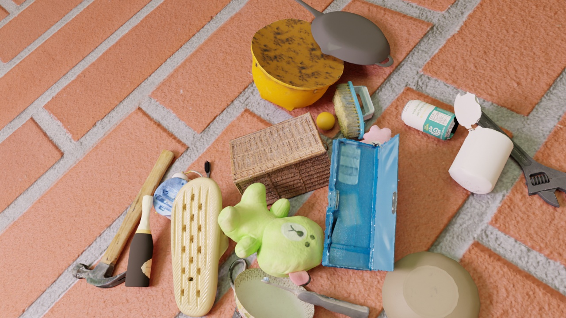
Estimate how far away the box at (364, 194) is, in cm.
68.9
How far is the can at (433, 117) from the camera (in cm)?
80.4
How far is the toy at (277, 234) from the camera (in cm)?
73.4
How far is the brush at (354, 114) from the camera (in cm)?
86.4
